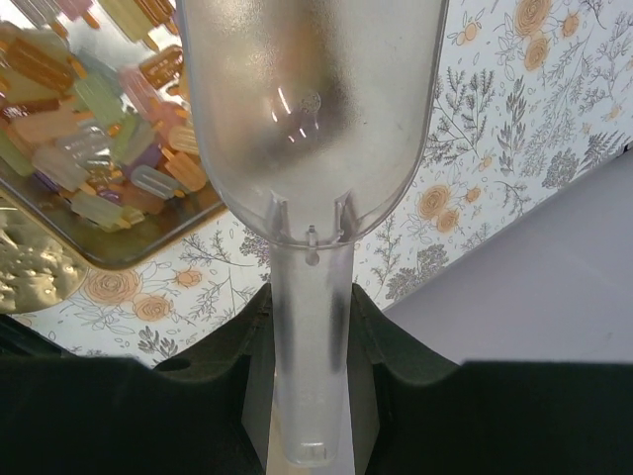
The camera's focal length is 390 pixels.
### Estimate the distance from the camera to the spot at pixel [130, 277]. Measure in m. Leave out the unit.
0.294

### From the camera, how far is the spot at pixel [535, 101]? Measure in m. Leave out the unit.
0.382

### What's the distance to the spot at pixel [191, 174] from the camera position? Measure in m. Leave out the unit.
0.253

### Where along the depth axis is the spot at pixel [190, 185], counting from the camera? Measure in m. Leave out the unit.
0.256

